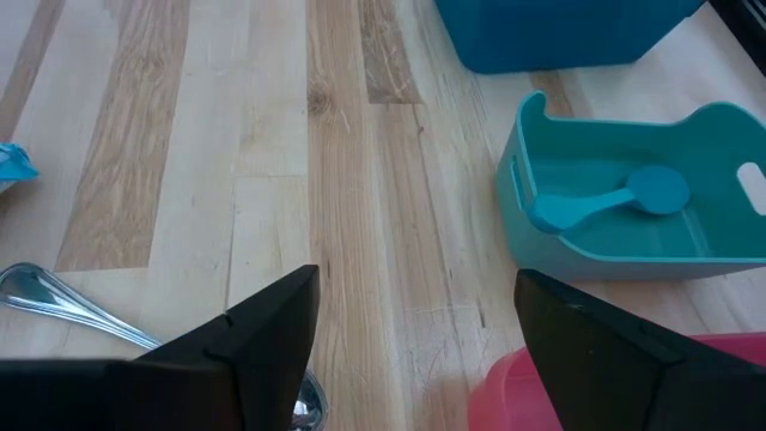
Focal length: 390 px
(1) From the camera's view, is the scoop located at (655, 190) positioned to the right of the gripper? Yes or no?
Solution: Yes.
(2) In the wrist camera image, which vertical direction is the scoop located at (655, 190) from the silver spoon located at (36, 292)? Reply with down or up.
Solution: Up.
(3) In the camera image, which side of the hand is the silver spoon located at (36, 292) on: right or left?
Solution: Left.
